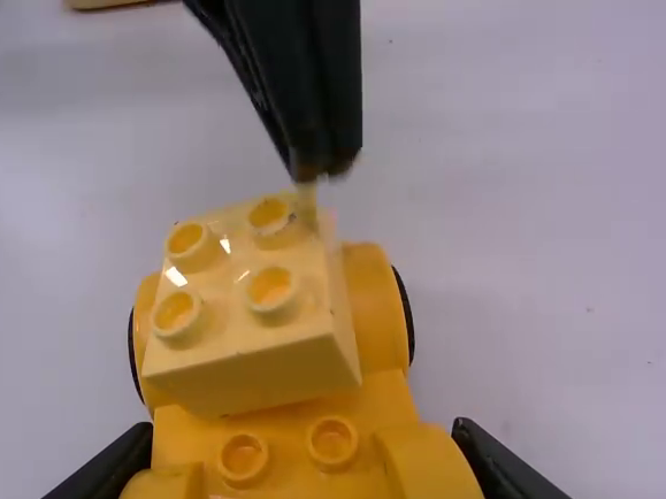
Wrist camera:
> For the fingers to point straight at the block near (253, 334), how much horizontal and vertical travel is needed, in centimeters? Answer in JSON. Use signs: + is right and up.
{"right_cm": -1, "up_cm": 3}
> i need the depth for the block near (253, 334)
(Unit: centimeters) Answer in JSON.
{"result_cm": 7}
